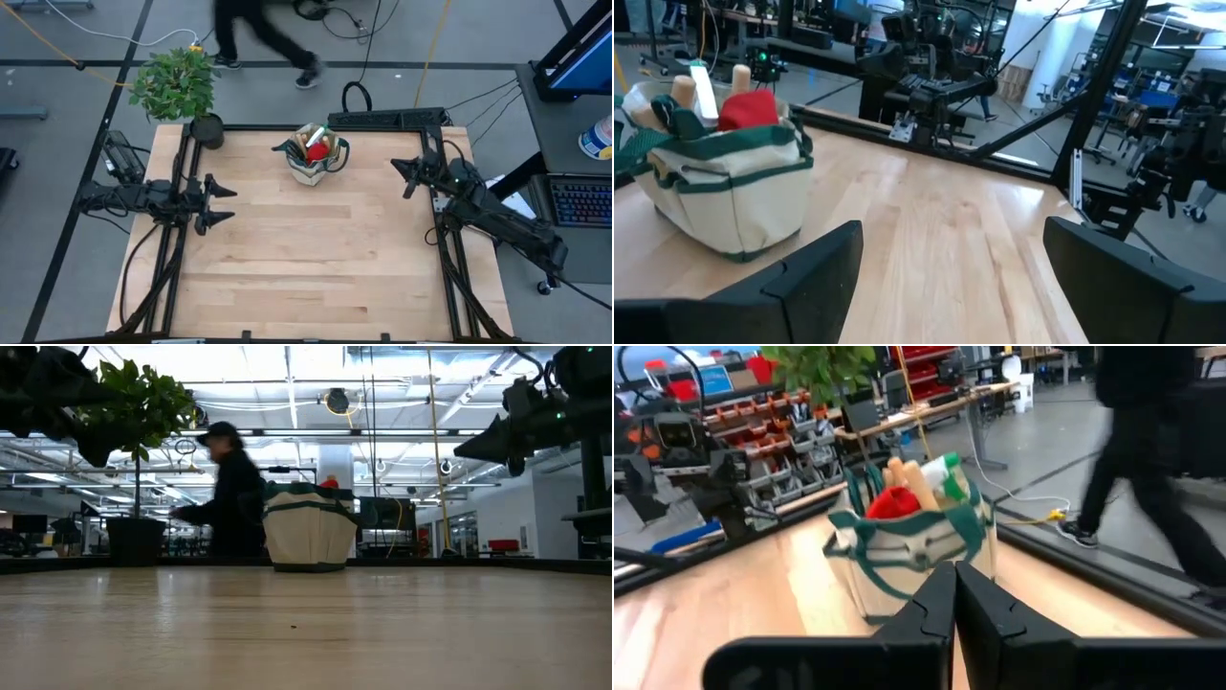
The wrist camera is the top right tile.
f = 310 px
What's the straight distance from the bag at (715, 187) over to point (922, 266) in cm? No need to be exact. Tell me briefly. roughly 24 cm
Judging by depth only, is point (858, 287) nearer to the viewer than point (1115, 50)? (yes/no) yes
Please determine how far apart point (1115, 50) and point (1140, 281) are. Use cm. No need to be exact. Answer in a sentence. It comes to 76 cm.
What's the length of the vector from point (824, 259) to point (739, 282) in cm? No need to be exact. Answer in a sentence. They're about 2 cm apart.
How much greater is the camera distance to point (922, 266) than to the bag at (715, 187) in cm? No need to be exact. Tell me briefly. 12 cm more distance.
Point (739, 282) closer than point (1205, 41)? (yes/no) yes
Let me check the distance from point (858, 287) to point (1205, 41). Use cm. No need to be exact. Tell me briefly. Approximately 576 cm.
How far off is point (824, 259) from whoever took this picture in cm? No need to be exact. Answer in a sentence. It's roughly 8 cm from the lens.
